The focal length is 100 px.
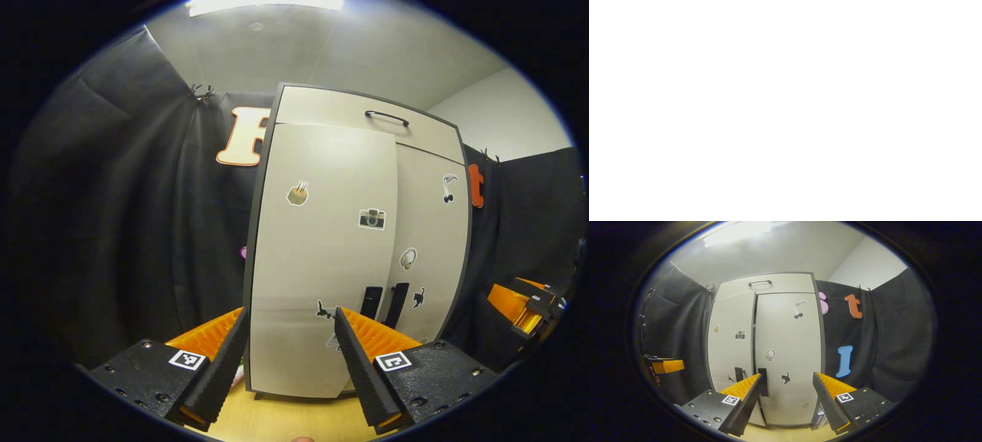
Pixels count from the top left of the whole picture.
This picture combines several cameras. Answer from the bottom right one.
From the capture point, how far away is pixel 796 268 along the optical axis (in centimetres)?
201.6

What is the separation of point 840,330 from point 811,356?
502 millimetres

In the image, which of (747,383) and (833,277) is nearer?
(747,383)

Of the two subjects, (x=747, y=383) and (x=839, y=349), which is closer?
(x=747, y=383)

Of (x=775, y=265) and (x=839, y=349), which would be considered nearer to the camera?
(x=839, y=349)

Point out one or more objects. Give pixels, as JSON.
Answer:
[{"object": "small box", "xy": [819, 417]}]

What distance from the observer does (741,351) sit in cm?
30.5

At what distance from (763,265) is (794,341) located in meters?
2.432

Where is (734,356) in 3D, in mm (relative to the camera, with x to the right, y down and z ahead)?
(-182, 93, 306)

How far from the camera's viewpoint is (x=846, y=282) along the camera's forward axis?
161.1 cm

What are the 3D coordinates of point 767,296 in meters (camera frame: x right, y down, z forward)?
(-0.082, -0.182, 0.401)

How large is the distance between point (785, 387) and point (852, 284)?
7.375 feet

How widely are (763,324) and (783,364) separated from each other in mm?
189

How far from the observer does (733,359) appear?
305 mm

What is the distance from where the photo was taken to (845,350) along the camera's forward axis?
2.224 ft

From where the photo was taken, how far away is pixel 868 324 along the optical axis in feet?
2.213

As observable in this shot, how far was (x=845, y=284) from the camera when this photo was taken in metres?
1.656

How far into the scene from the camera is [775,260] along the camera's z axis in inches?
65.77
